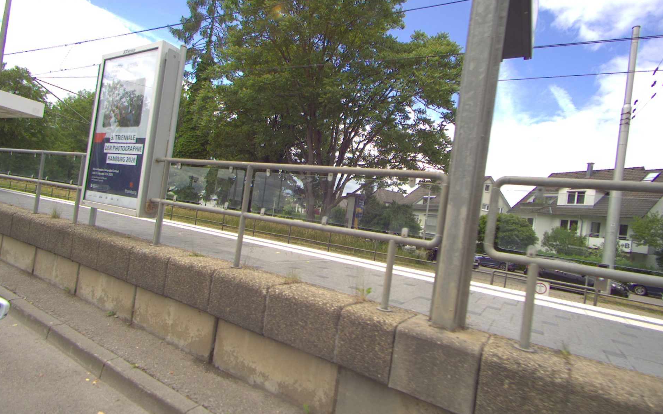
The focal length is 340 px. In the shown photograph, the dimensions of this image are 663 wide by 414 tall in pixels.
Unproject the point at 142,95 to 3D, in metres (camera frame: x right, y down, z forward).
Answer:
(-2.08, -1.18, 3.83)

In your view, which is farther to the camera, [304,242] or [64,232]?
[304,242]

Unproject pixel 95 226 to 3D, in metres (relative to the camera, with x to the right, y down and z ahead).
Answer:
(-3.10, 0.26, 4.53)

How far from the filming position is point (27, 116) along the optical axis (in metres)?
10.5

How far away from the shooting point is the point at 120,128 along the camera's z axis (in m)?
4.05

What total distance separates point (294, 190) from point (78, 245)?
38.3 metres

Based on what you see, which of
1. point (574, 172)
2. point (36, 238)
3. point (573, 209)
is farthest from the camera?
point (574, 172)

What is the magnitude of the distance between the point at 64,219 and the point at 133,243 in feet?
7.35

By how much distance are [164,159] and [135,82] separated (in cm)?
105

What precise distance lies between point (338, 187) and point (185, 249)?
19.9m

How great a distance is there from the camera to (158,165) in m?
3.73

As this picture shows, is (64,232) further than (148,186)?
Yes

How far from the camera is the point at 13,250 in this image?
16.5 ft

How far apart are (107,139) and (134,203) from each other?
1032 mm

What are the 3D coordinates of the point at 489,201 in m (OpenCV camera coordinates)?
(0.93, -0.03, 2.03)

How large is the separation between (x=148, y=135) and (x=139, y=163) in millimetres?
338

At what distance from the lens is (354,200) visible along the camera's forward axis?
27710 millimetres

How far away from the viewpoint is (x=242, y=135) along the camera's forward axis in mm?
23869

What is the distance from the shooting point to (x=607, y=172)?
37677 millimetres

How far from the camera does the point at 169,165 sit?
3.65 metres

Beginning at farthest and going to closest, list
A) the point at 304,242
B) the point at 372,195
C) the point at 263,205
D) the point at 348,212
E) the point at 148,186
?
the point at 372,195, the point at 263,205, the point at 348,212, the point at 304,242, the point at 148,186

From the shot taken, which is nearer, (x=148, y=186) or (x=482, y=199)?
(x=482, y=199)

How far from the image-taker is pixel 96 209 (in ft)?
13.6
